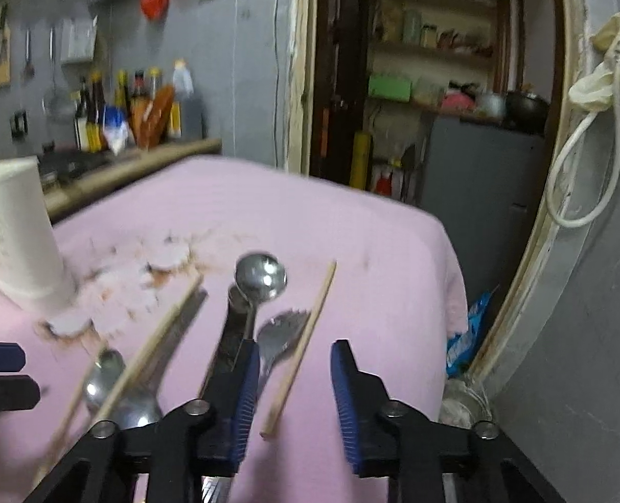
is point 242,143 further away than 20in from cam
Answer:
yes
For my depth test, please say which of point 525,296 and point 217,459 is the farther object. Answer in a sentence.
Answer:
I'd go with point 525,296.
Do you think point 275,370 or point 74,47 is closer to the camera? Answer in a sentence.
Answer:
The closer one is point 275,370.
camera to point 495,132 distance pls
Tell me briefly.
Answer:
Somewhere near 34.9in.
